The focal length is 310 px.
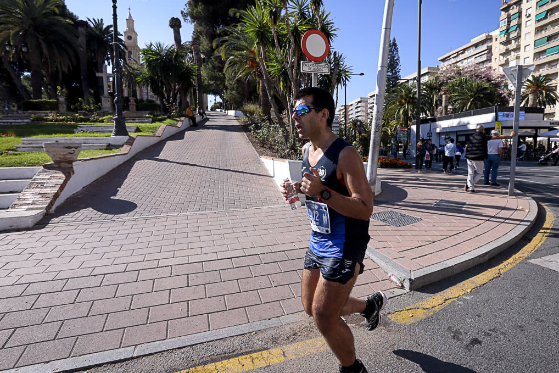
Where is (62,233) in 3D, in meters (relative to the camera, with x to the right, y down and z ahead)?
(-3.60, 0.77, 5.33)

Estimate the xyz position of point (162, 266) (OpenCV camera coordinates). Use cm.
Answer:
(-147, 100, 396)

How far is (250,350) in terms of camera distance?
8.17ft

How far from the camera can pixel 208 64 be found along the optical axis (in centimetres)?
3878

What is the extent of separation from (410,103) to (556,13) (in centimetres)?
3105

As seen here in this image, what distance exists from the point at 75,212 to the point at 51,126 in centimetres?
1892

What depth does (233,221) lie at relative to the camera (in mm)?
5836

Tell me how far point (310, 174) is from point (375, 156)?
5341 mm

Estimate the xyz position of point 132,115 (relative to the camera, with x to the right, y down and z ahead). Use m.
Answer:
(-13.47, -6.53, 28.77)

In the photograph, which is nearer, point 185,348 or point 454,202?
point 185,348

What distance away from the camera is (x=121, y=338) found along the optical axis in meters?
2.67

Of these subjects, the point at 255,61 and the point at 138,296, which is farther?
the point at 255,61

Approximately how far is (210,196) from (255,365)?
580 cm

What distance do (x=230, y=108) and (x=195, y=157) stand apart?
197 ft

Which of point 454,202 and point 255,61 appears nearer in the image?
point 454,202

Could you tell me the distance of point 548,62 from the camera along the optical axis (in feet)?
152

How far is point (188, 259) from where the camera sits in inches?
163

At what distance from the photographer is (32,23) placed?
30954mm

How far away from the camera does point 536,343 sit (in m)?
2.34

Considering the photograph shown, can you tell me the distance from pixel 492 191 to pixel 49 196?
422 inches

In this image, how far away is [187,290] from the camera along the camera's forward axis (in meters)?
3.37

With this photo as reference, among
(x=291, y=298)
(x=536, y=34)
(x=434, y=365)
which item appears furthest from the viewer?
(x=536, y=34)

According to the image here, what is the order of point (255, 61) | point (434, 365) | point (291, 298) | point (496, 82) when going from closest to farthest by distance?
point (434, 365)
point (291, 298)
point (255, 61)
point (496, 82)
